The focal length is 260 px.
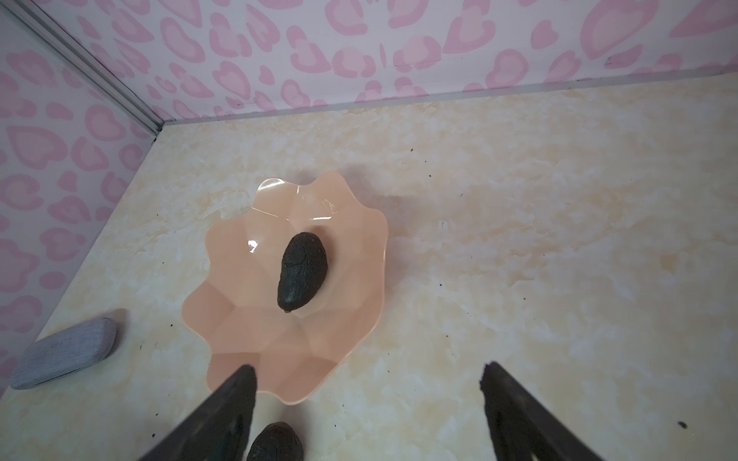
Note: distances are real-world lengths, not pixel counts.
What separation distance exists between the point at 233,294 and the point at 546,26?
0.53 meters

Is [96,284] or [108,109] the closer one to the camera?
[96,284]

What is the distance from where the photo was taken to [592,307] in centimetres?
26.0

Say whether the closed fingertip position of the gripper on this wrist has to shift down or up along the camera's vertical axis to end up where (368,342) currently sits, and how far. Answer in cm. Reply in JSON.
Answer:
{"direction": "down", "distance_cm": 7.1}

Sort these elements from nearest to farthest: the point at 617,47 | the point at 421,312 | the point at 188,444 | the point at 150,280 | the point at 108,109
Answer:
the point at 188,444 < the point at 421,312 < the point at 617,47 < the point at 150,280 < the point at 108,109

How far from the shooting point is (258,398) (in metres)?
0.30

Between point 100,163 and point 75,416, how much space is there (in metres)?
0.47

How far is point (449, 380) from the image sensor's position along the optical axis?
264mm

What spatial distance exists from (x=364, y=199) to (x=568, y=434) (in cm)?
33.5

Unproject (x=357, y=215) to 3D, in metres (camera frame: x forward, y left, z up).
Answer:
(0.320, 0.011, 0.016)

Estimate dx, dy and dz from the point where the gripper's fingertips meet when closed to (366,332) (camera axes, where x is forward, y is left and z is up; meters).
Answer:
(0.145, -0.001, -0.039)

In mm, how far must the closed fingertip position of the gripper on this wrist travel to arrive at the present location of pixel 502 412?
45

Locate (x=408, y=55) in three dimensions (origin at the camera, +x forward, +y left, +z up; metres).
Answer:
(0.410, -0.067, 0.259)

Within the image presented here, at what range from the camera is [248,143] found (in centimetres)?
50.1

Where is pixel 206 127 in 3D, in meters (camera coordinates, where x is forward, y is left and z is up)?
(0.558, 0.345, 0.206)

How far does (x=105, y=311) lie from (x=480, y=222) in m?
0.58

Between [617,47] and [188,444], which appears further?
[617,47]

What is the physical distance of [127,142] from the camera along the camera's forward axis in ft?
1.99

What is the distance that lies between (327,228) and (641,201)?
36.8cm

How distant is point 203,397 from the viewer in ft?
1.05

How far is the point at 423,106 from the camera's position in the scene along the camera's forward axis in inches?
16.83

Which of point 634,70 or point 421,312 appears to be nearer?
point 421,312

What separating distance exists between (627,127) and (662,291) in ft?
0.65

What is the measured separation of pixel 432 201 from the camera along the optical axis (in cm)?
35.2

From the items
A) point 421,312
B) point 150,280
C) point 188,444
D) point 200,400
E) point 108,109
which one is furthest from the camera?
point 108,109

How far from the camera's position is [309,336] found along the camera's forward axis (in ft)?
0.99

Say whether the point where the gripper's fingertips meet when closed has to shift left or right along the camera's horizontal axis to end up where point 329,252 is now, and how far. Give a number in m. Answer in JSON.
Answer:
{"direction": "left", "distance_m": 0.049}
